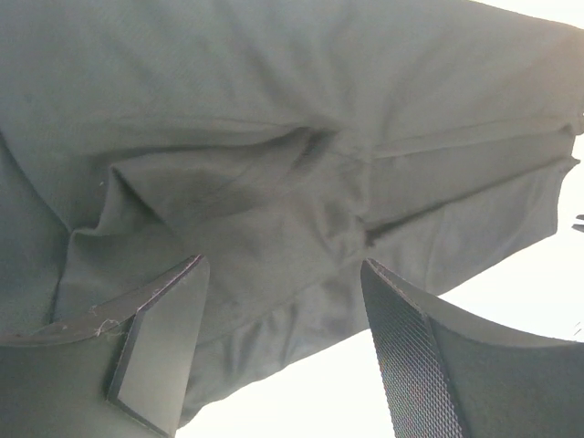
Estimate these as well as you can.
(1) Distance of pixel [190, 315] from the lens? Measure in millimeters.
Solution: 126 millimeters
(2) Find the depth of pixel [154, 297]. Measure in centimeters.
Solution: 9.8 centimeters
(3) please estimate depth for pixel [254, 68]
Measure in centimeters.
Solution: 17.8 centimeters
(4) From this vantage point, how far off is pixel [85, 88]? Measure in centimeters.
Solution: 13.6 centimeters
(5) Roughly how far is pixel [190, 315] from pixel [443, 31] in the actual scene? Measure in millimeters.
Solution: 250 millimeters
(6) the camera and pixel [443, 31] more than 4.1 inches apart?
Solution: Yes
